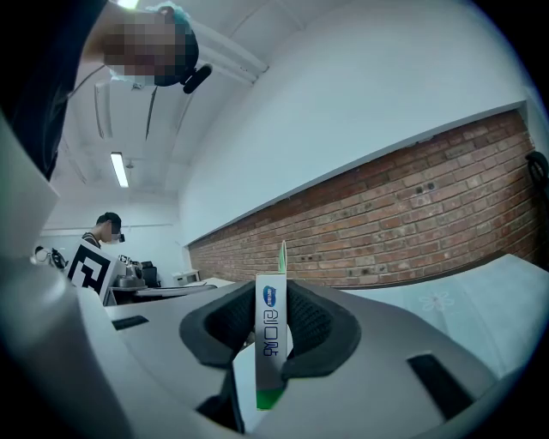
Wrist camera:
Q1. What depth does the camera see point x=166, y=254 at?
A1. ~2.70 meters.

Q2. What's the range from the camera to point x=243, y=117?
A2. ~1.07 meters.

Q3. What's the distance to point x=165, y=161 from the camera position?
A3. ~2.07 meters.

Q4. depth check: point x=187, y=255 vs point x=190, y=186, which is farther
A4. Point x=187, y=255.

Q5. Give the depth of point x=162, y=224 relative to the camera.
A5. ~2.82 meters.

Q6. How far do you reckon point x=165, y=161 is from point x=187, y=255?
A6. ~2.40 meters.

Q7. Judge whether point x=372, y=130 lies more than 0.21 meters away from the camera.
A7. Yes.

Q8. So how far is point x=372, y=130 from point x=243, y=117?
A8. ~1.15 meters.

